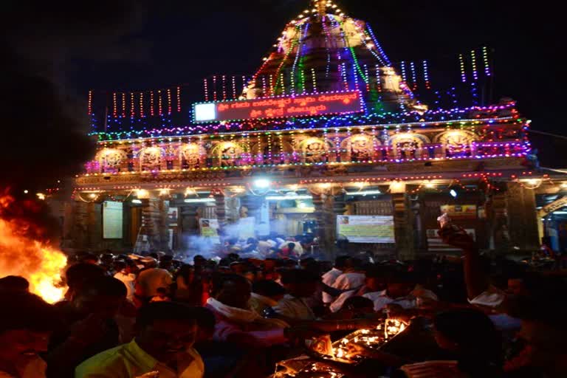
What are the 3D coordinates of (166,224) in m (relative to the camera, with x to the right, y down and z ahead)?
(-6.95, 2.08, 25.12)

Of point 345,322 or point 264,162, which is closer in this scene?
point 345,322

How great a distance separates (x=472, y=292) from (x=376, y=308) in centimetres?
147

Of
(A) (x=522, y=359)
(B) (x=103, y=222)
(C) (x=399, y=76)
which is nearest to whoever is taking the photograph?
(A) (x=522, y=359)

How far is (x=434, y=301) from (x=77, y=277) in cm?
391

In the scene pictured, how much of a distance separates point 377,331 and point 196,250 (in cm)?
2162

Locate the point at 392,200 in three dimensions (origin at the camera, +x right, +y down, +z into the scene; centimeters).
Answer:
(561, 59, 2180)

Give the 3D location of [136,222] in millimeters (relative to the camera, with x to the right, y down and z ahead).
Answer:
(-10245, 2336, 29406)

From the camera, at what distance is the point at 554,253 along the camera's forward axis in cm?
1895

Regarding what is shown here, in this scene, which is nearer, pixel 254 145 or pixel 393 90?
pixel 254 145

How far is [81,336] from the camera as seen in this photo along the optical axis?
3049mm

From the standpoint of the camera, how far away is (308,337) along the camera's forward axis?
312 cm

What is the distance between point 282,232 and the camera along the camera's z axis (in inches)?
1032

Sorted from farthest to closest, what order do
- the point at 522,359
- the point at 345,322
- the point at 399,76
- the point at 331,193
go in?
1. the point at 399,76
2. the point at 331,193
3. the point at 345,322
4. the point at 522,359

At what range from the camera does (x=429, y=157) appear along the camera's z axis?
22.2 metres

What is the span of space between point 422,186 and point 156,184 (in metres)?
14.8

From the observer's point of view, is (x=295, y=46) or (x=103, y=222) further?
(x=295, y=46)

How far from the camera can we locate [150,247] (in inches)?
935

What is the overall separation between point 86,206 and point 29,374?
2592 cm

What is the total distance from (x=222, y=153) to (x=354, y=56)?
45.6ft

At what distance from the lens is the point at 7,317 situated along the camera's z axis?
222 cm

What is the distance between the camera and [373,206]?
2495cm

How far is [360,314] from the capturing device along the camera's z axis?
183 inches
